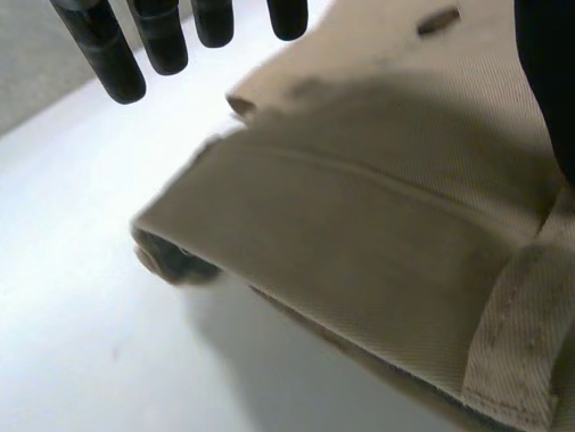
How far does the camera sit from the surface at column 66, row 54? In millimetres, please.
596 millimetres
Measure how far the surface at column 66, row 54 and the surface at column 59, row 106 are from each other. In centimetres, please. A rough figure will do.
8 centimetres
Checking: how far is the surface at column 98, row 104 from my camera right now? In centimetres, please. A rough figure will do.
51 centimetres
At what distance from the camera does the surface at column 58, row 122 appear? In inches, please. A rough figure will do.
21 inches
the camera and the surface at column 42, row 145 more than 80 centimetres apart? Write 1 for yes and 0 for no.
0
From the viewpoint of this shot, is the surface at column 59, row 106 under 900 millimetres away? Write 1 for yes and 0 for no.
1
